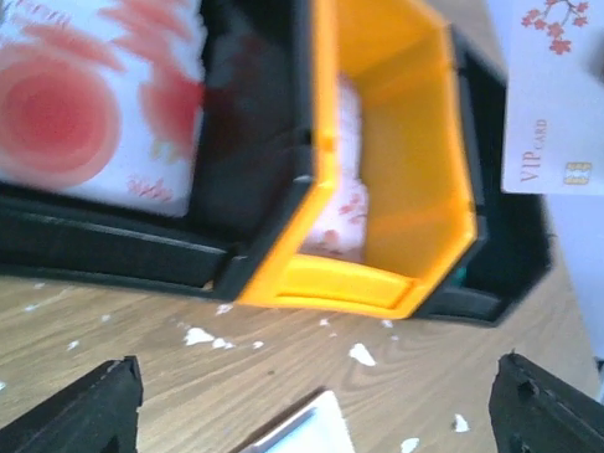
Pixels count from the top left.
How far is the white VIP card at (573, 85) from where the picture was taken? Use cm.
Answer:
roughly 16.5 centimeters
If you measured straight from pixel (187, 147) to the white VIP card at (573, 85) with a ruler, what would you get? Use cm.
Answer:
roughly 15.9 centimeters
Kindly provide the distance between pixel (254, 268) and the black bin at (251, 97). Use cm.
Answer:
roughly 7.4 centimeters
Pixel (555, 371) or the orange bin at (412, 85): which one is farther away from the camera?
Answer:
pixel (555, 371)
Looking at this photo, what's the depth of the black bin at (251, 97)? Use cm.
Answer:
roughly 20.9 centimeters
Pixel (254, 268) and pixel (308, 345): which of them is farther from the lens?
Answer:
pixel (308, 345)
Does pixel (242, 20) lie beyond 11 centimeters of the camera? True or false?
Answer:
true
